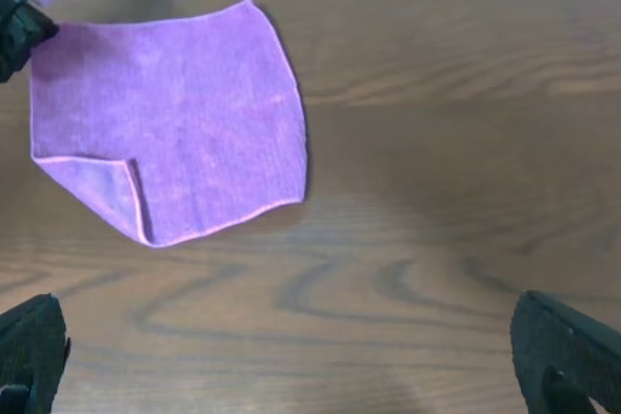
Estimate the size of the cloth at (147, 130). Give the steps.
Real size ≈ 31.1 cm
Edge pixels: (32, 146), (302, 109)
Size in the image = √((302 − 32)² + (146 − 109)²) = 273 px
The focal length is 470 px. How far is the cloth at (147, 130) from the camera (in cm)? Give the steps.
Distance = focal length × real size / size in the image = 470 × 31.1 / 273 = 53.5 cm
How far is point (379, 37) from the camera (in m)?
0.57
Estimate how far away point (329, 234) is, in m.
0.45
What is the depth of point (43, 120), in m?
0.55
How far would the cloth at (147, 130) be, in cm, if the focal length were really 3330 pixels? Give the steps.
Distance = focal length × real size / size in the image = 3330 × 31.1 / 273 = 379.4 cm
